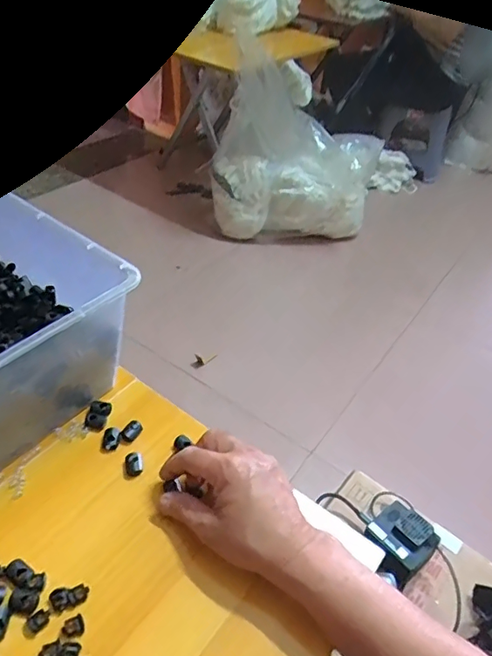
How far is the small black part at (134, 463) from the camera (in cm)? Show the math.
Edges: (133, 451), (133, 478)
Real size ≈ 2.4 cm
Size in the image = 478 - 451 = 27 px
Focal length ≈ 510 px
Depth = focal length · real size / size in the image = 510 · 2.4 / 27 = 45.3 cm
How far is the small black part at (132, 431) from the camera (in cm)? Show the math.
Edges: (140, 422), (122, 441)
Real size ≈ 2.6 cm
Size in the image = √((140 - 122)² + (441 - 422)²) = 26 px
Depth = focal length · real size / size in the image = 510 · 2.6 / 26 = 51.0 cm
